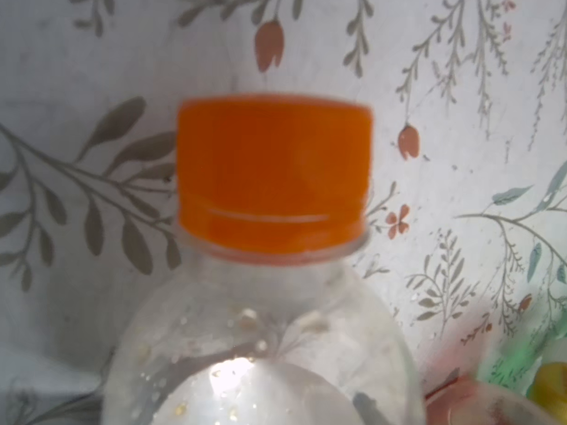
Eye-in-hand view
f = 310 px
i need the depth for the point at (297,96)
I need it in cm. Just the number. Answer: 8.6
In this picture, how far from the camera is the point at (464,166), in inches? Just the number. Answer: 5.1
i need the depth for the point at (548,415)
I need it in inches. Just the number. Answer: 6.2
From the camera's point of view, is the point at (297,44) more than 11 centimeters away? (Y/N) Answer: N
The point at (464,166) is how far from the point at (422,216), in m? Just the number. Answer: 0.025
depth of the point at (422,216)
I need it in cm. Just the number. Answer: 12.5
